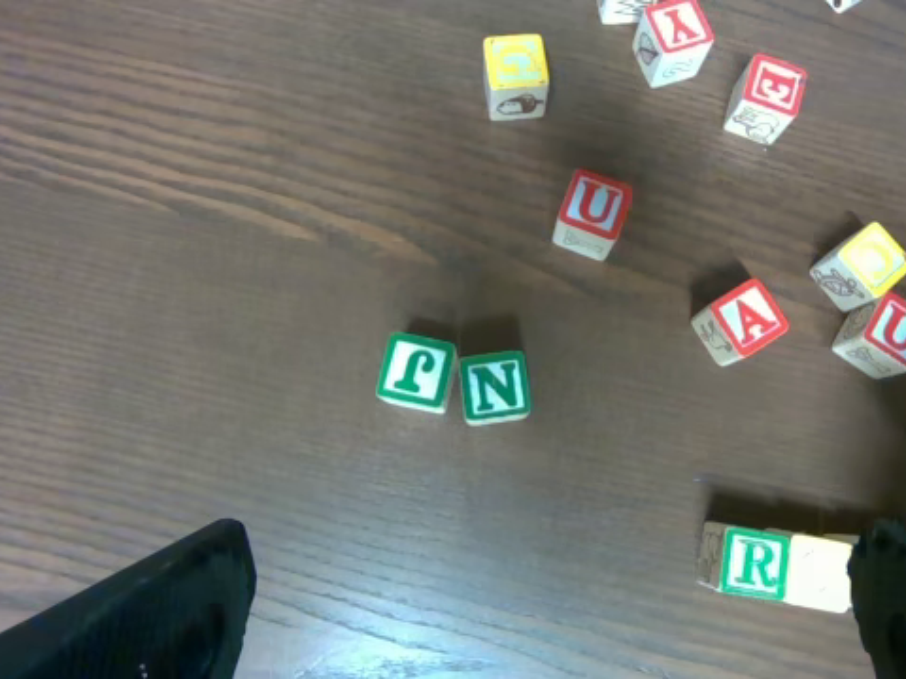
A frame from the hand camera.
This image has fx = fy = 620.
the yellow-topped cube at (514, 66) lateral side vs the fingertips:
left
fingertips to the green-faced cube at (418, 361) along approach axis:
170 millimeters
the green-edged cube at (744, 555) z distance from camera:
269 millimeters
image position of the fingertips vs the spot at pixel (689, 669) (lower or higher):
higher
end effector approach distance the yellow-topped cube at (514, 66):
264 millimeters
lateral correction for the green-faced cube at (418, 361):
left
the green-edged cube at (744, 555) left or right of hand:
right
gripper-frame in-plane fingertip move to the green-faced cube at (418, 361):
left: 56 millimeters, down: 56 millimeters
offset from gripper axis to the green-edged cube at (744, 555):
right: 88 millimeters, down: 131 millimeters
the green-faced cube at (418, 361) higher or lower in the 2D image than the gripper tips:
higher
